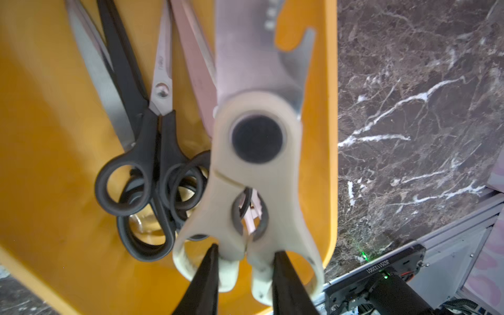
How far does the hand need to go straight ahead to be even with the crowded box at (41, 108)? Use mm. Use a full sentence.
In the gripper's forward direction, the gap from the tips to the crowded box at (41, 108) measures 43 mm.
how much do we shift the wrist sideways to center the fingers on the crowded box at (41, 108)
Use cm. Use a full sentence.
To line the gripper up with the crowded box at (41, 108), it needs to move 12.1 cm to the left.
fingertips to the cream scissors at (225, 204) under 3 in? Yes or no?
yes
